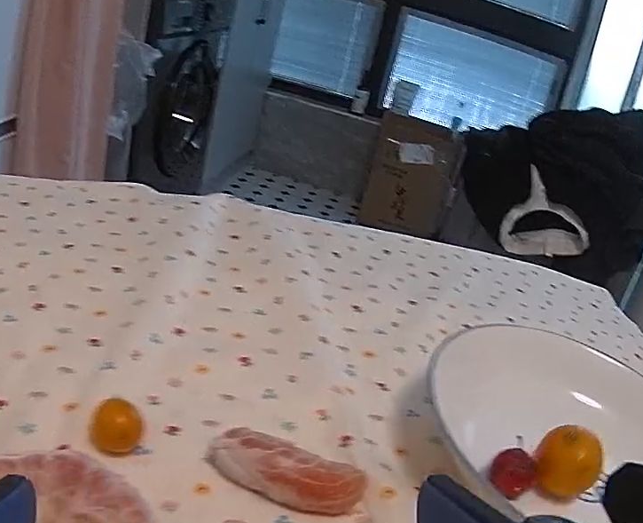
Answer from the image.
What's the 3D distance the point at column 573, row 94 to the point at column 396, row 511?
[A] 929.9 cm
[B] 262.4 cm
[C] 493.9 cm
B
Now find how far the point at column 104, row 313 is from the point at column 349, row 11.
[A] 552.5 cm
[B] 126.5 cm
[C] 264.4 cm
C
What's the depth of the point at column 349, row 11 in this frame?
[A] 32.1 cm
[B] 134.5 cm
[C] 65.7 cm
[D] 275.3 cm
D
Could you check which is nearer to the camera, the point at column 66, row 252 or the point at column 573, row 94?
[A] the point at column 66, row 252
[B] the point at column 573, row 94
A
Camera distance of the point at column 215, row 432?
[A] 30.9 cm
[B] 14.8 cm
[C] 21.4 cm
[D] 10.2 cm
A
which is deeper the point at column 396, row 511 or the point at column 560, row 402
[A] the point at column 560, row 402
[B] the point at column 396, row 511
A
Measure the point at column 215, row 432 to the point at column 560, row 402, straight line.
[A] 31.4 cm
[B] 22.4 cm
B
